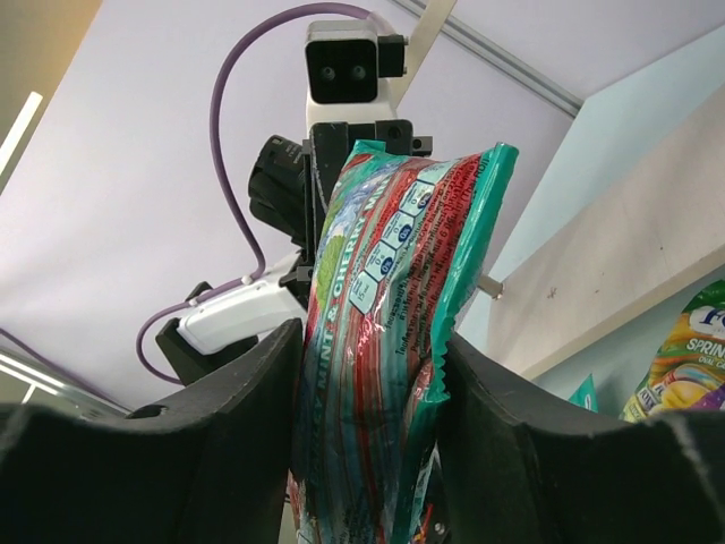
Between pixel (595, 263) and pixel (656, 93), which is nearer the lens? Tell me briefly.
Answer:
Between pixel (656, 93) and pixel (595, 263), the one closer to the camera is pixel (595, 263).
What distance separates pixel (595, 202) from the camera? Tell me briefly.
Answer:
The z-distance from the camera to pixel (595, 202) is 54.1 cm.
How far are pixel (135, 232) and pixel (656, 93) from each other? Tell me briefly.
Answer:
The actual distance between pixel (135, 232) and pixel (656, 93) is close to 96.2 cm.
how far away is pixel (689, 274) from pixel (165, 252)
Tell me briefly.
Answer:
The direct distance between pixel (165, 252) and pixel (689, 274) works out to 88.0 cm.
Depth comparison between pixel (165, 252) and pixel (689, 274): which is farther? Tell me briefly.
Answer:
Between pixel (165, 252) and pixel (689, 274), the object deeper in the scene is pixel (165, 252).
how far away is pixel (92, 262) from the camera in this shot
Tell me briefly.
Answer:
From where the picture was taken, pixel (92, 262) is about 90.7 cm away.
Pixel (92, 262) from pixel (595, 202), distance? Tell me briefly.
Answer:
Between pixel (92, 262) and pixel (595, 202), the distance is 92.7 cm.
